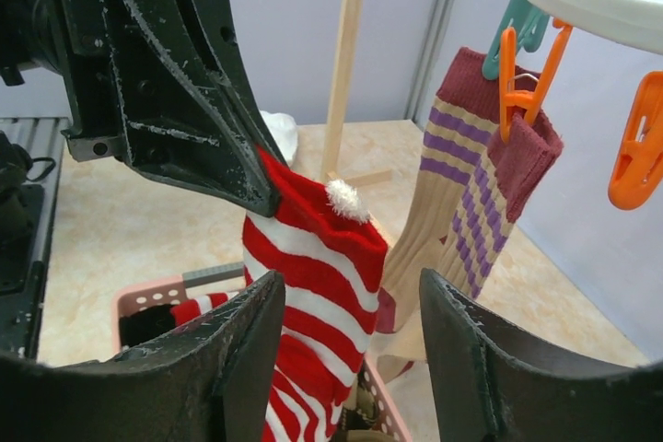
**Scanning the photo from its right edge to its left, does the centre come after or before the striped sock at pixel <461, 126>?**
After.

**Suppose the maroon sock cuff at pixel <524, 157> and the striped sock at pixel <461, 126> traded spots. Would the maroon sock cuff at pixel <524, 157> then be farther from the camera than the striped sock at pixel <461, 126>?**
Yes.

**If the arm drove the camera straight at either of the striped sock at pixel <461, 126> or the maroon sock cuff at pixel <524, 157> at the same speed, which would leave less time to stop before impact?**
The maroon sock cuff.

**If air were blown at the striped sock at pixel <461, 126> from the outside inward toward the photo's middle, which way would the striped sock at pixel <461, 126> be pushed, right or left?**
Left.

